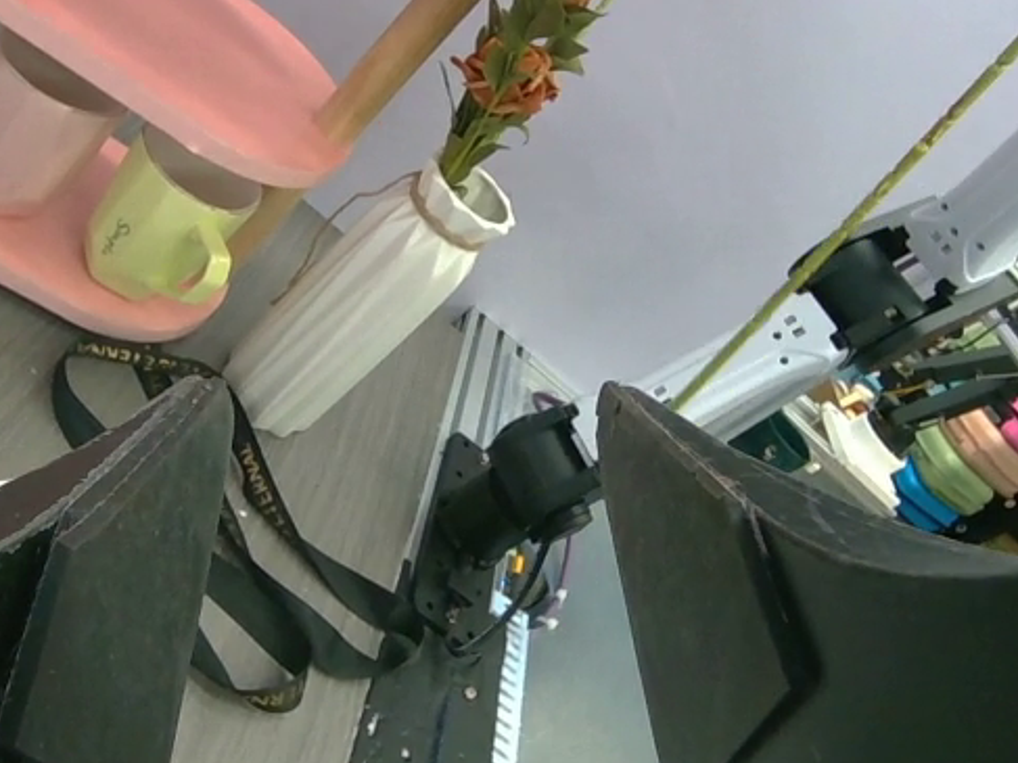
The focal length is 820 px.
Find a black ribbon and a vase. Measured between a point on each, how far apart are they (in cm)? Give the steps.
Black ribbon: pixel (287, 628), depth: about 50.5 cm
Vase: pixel (394, 268), depth: about 51.1 cm
Offset in the image plane: about 23.2 cm
Depth offset = 51.1 - 50.5 = 0.6 cm
Distance = sqrt(offset in the image plane^2 + depth offset^2) = sqrt(23.2^2 + 0.6^2) = 23.2 cm
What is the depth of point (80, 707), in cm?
8.4
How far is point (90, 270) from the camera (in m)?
0.537
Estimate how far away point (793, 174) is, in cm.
81.5
